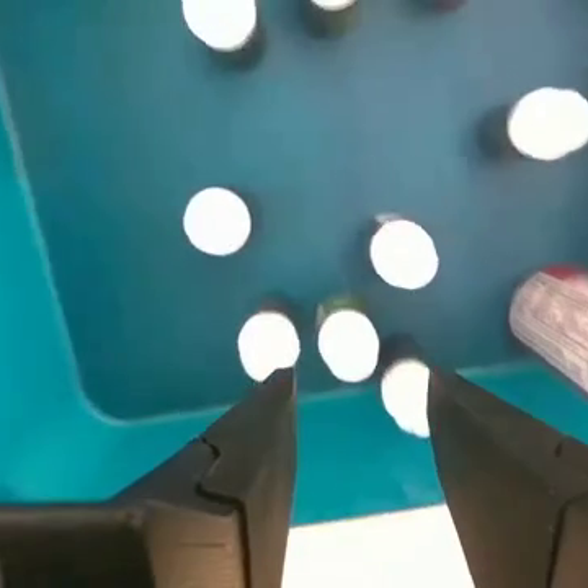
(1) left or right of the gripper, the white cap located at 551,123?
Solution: Right.
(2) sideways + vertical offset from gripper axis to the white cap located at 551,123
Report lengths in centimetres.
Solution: 5.3 centimetres right / 4.9 centimetres up.
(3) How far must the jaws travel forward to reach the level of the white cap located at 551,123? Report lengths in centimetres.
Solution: Approx. 5.1 centimetres.
